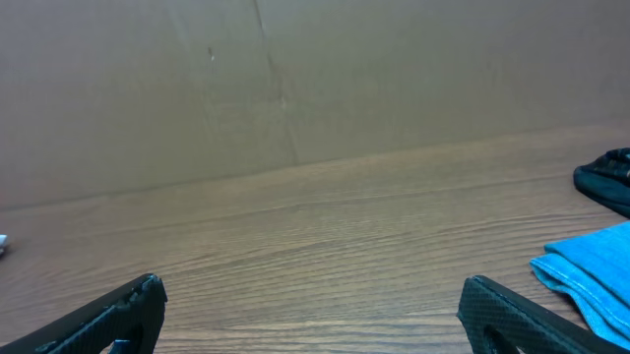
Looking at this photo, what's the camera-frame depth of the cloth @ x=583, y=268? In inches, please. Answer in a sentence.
The cloth @ x=583, y=268 sits about 10.5 inches away.
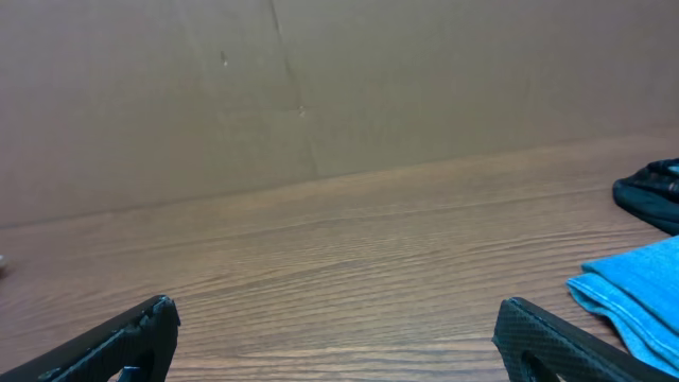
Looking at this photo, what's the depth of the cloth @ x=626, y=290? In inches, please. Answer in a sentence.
The cloth @ x=626, y=290 sits about 10.5 inches away.
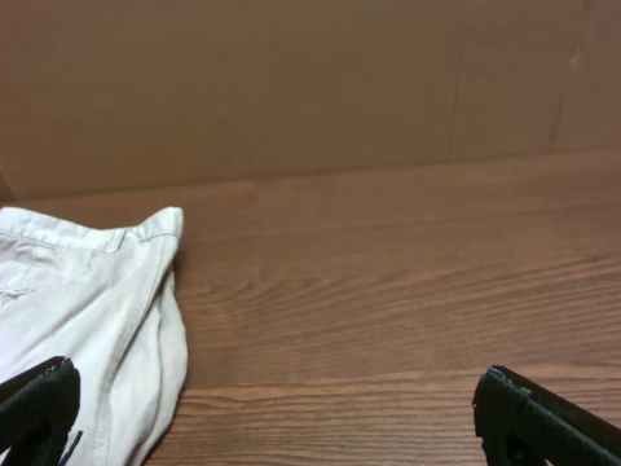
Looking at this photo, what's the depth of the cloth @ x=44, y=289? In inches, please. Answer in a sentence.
The cloth @ x=44, y=289 sits about 13.0 inches away.
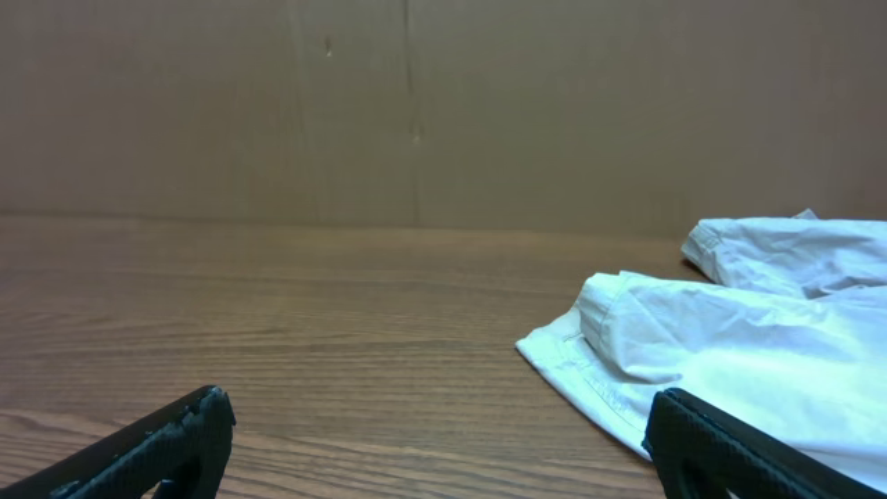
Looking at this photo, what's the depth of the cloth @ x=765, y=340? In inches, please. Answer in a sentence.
The cloth @ x=765, y=340 sits about 13.2 inches away.
